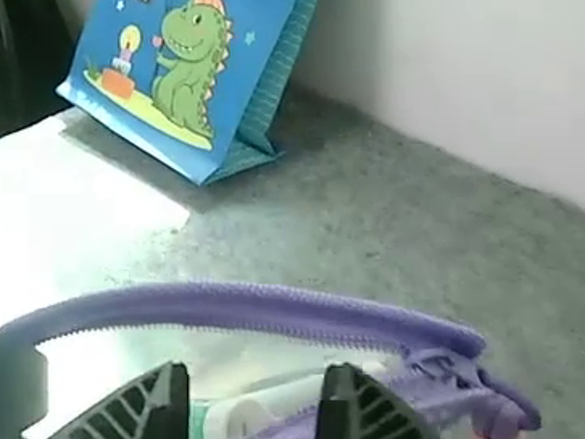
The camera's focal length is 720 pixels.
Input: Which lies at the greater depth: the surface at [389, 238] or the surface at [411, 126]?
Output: surface at [411, 126]
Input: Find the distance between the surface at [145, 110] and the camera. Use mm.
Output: 552
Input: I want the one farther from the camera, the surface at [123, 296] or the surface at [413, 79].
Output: surface at [413, 79]
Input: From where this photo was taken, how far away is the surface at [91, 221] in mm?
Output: 496
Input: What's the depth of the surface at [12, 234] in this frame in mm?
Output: 490
